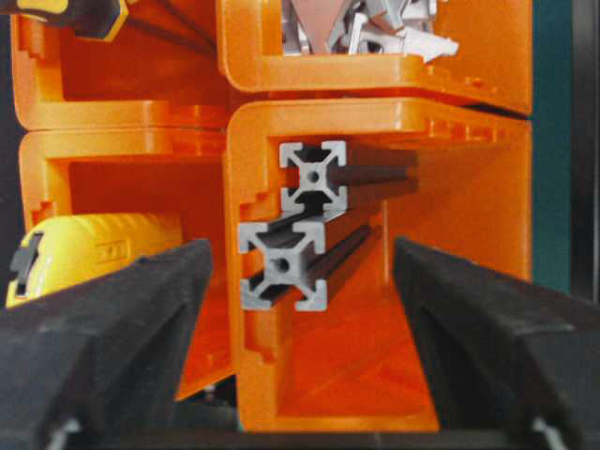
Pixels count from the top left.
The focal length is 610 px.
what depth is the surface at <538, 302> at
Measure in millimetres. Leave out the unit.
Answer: 99
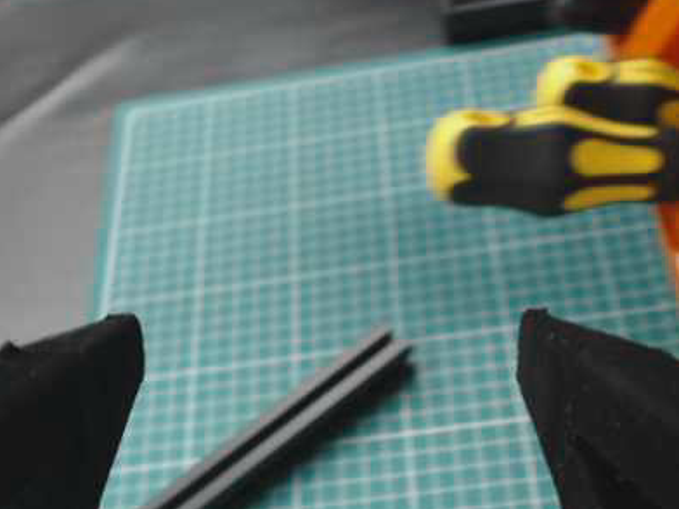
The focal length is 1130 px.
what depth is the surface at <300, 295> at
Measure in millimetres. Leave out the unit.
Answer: 513
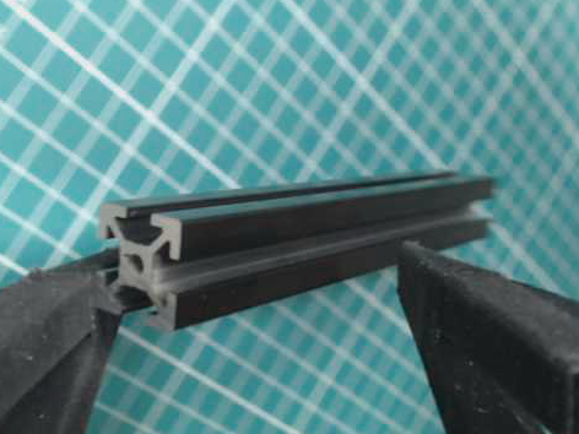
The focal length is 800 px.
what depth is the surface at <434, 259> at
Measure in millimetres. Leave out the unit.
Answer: 140
